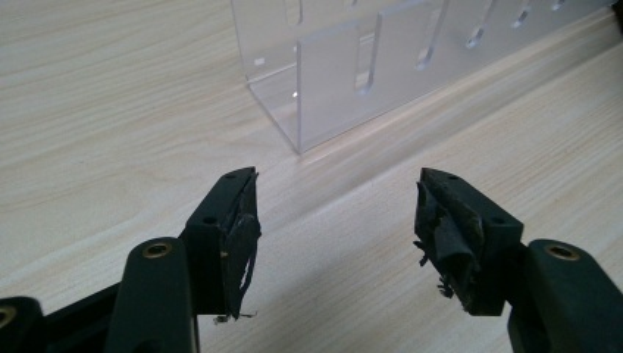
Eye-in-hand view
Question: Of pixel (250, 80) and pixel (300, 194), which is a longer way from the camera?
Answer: pixel (250, 80)

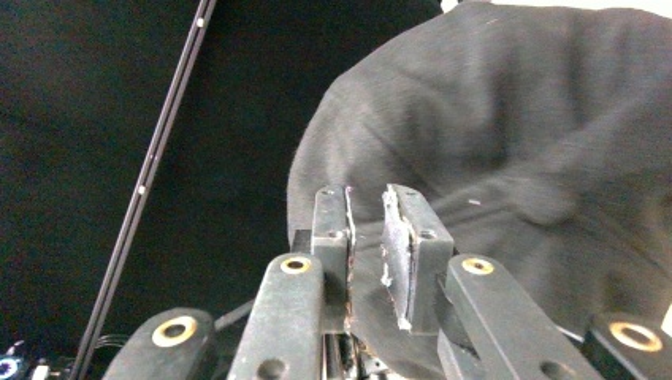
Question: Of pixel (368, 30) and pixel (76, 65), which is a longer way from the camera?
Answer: pixel (368, 30)

